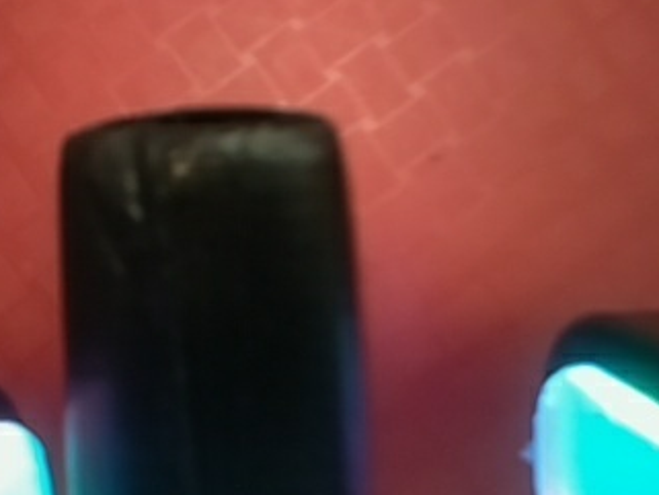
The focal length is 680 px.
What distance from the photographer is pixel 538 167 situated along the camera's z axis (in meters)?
0.093

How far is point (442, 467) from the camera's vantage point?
0.095 m

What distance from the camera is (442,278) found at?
0.305 feet

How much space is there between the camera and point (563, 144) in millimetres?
93

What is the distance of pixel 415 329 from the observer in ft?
0.306

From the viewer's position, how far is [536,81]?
0.303ft

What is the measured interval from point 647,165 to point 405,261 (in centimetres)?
3.7

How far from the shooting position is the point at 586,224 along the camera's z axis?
0.094 m

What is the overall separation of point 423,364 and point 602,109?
0.141 feet

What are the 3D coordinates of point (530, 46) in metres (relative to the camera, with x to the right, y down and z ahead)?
(0.028, -0.028, 0.092)

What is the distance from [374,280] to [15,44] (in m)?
0.058

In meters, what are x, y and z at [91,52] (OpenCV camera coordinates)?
(-0.032, -0.026, 0.087)

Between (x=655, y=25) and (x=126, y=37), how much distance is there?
0.074 metres

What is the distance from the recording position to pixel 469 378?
9.4cm

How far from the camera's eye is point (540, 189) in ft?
0.306

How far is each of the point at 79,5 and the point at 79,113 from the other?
0.015m

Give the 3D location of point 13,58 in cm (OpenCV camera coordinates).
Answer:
(-4.2, -2.5, 8.6)

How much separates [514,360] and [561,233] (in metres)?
0.019
